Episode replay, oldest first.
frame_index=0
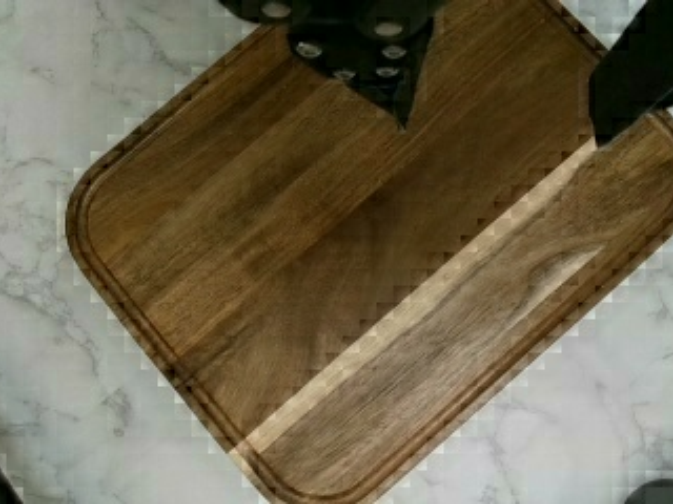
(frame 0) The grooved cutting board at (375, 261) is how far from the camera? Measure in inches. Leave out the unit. 18
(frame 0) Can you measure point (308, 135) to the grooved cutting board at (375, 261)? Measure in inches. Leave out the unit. 4
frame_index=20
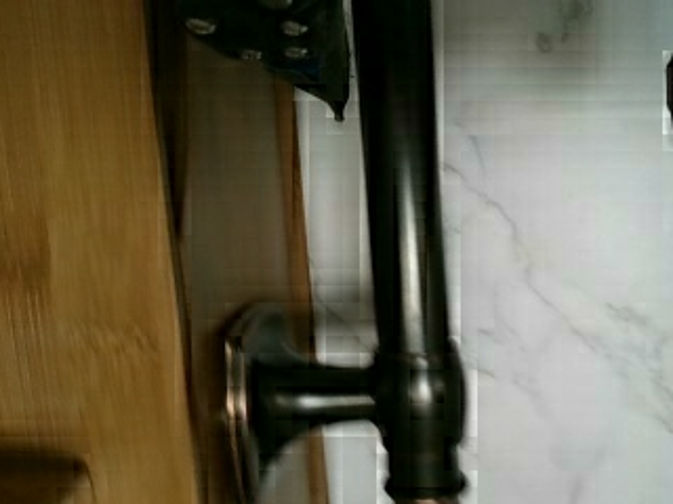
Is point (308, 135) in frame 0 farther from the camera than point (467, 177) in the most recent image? Yes.
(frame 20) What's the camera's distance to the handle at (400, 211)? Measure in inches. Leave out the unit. 7
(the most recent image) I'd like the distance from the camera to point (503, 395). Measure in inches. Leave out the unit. 10
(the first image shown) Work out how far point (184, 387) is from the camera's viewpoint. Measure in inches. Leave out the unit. 18
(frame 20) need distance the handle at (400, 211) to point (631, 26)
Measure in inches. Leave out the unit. 5
